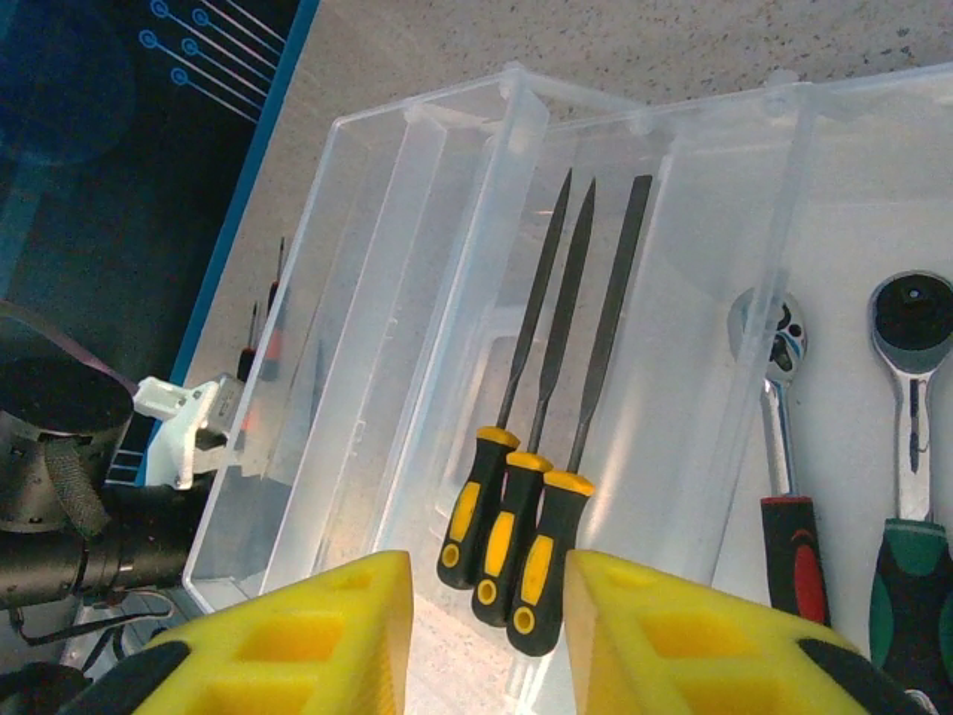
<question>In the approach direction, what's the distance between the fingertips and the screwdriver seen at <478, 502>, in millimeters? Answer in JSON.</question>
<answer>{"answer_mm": 103}</answer>
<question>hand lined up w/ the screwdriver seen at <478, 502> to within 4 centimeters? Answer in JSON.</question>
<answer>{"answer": false}</answer>
